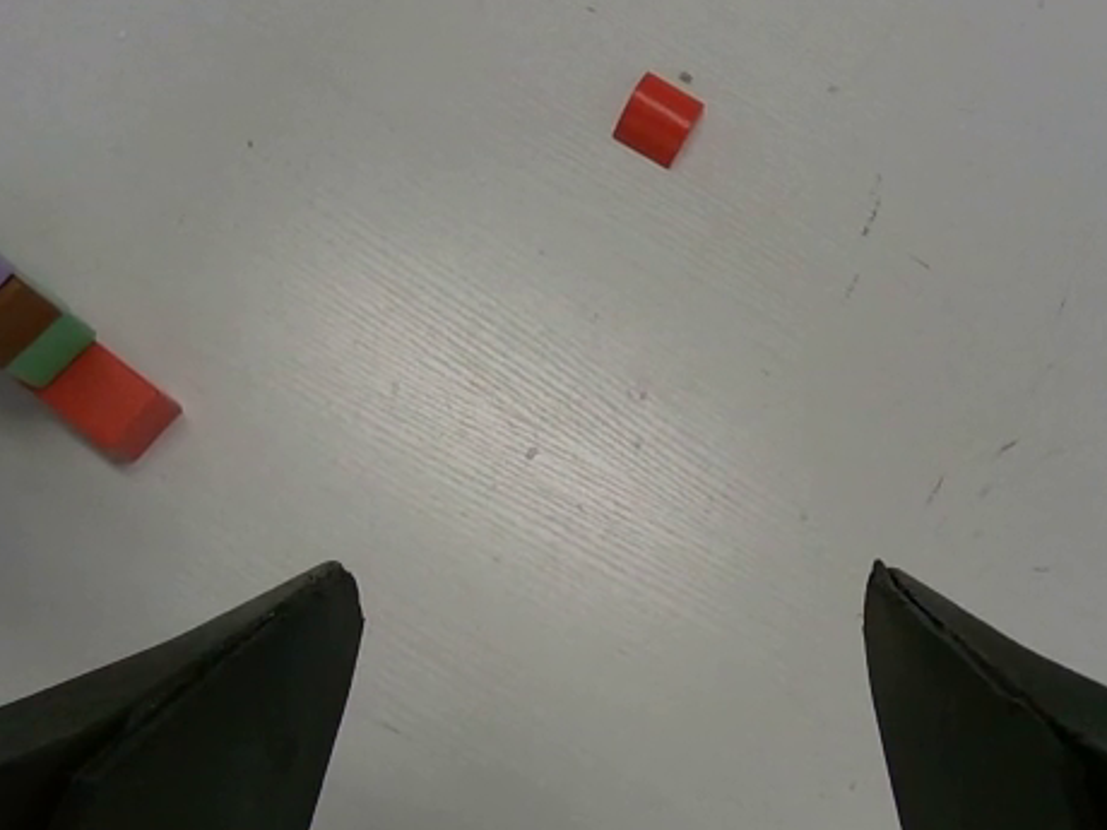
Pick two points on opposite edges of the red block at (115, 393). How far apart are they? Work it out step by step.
Physical size ≈ 3.1 cm
Edge pixels: (78, 431), (136, 373)
Size in the image = √((136 − 78)² + (431 − 373)²) = 82 px
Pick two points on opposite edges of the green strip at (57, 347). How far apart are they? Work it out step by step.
Physical size ≈ 2.9 cm
Edge pixels: (24, 380), (82, 323)
Size in the image = √((82 − 24)² + (380 − 323)²) = 81 px
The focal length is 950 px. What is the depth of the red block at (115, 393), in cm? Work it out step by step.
Depth = focal length × physical size ÷ size in the image = 950 × 3.1 ÷ 82 = 35.9 cm
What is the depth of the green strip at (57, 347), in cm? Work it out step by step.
Depth = focal length × physical size ÷ size in the image = 950 × 2.9 ÷ 81 = 34.0 cm
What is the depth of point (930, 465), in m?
0.442
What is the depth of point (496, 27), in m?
0.438
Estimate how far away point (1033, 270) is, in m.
0.465
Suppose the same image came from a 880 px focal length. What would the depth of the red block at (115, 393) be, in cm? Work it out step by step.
Depth = focal length × physical size ÷ size in the image = 880 × 3.1 ÷ 82 = 33.3 cm
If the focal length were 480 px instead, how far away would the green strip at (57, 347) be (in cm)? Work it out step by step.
Depth = focal length × physical size ÷ size in the image = 480 × 2.9 ÷ 81 = 17.2 cm
